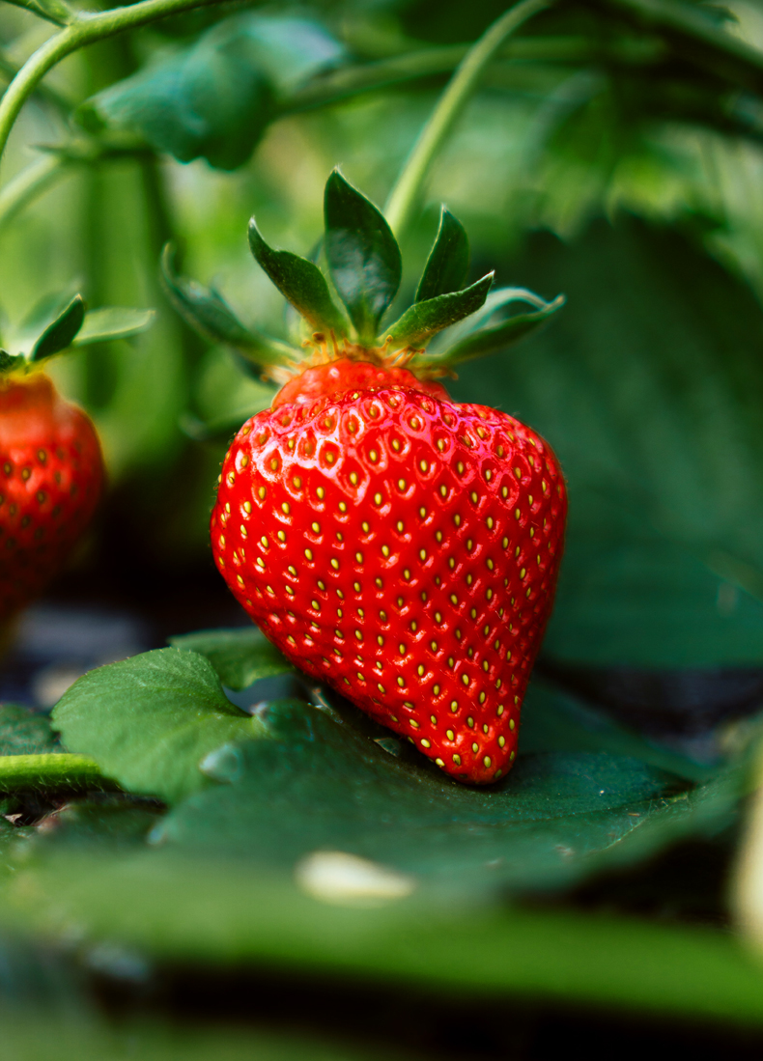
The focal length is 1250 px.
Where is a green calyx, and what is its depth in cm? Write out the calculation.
Position in the image: (366, 297)
Edges: (165, 288), (560, 303)
Span in pixels = sqrt((560 - 165)**2 + (303 - 288)**2) = 395 px
Actual span ~ 3.9 cm
Depth = focal length * actual span / span in pixels = 1250 * 3.9 / 395 = 12.3 cm
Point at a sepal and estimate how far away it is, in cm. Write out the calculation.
Position in the image: (360, 255)
Edges: (336, 170), (373, 340)
Span in pixels = sqrt((373 - 336)**2 + (340 - 170)**2) = 174 px
Actual span ~ 1.7 cm
Depth = focal length * actual span / span in pixels = 1250 * 1.7 / 174 = 12.2 cm
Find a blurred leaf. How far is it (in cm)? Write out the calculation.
Position in the image: (214, 88)
Edges: (92, 130), (333, 40)
Span in pixels = sqrt((333 - 92)**2 + (130 - 40)**2) = 257 px
Actual span ~ 3.1 cm
Depth = focal length * actual span / span in pixels = 1250 * 3.1 / 257 = 15.1 cm
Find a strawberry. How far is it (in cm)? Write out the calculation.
Position in the image: (389, 491)
Edges: (330, 178), (462, 780)
Span in pixels = sqrt((462 - 330)**2 + (780 - 178)**2) = 616 px
Actual span ~ 5.8 cm
Depth = focal length * actual span / span in pixels = 1250 * 5.8 / 616 = 11.8 cm
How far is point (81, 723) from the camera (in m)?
0.10
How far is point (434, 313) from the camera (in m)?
0.12
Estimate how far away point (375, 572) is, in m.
0.12
